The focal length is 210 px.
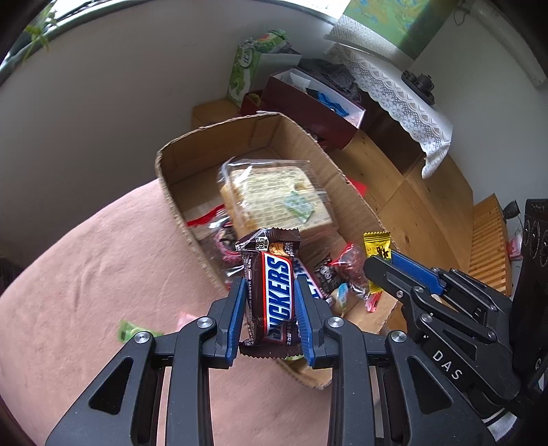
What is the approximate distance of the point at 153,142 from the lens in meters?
0.641

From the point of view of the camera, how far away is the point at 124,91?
0.383 m

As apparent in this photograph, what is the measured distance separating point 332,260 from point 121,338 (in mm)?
249

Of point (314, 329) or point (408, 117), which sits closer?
point (314, 329)

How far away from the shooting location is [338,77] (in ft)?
2.245

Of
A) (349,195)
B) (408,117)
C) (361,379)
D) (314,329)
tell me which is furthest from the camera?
(408,117)

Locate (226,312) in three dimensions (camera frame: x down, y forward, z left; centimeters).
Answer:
(3.7, 8.6, 1.9)

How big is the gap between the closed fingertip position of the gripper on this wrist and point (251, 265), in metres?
0.021

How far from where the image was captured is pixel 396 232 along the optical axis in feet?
2.209

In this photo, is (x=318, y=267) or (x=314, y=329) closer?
(x=314, y=329)

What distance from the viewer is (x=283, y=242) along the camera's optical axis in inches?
4.99

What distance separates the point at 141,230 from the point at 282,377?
215mm

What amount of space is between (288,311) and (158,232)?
0.165 m

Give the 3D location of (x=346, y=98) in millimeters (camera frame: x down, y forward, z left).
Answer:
(-454, 607, -268)

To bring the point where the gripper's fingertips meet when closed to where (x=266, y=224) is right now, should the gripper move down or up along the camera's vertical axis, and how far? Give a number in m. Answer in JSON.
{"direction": "up", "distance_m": 0.038}

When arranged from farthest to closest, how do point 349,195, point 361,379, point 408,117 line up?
point 408,117, point 349,195, point 361,379

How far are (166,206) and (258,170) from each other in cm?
11.4

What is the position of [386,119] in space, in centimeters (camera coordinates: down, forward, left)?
(-64.9, 99.9, -70.0)

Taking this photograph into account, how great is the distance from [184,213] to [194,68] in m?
0.567

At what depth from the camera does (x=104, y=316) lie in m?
0.150

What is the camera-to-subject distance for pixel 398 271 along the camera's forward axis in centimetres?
12.1

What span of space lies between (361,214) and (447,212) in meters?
1.169

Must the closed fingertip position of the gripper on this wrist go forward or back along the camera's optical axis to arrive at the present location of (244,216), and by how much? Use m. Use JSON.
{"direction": "forward", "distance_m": 0.038}

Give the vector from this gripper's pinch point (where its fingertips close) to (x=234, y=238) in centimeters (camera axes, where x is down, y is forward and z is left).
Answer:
(-2.5, 6.0, 3.2)

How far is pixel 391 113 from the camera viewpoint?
718mm

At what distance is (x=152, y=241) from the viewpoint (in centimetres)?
19.7

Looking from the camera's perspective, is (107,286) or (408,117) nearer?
(107,286)
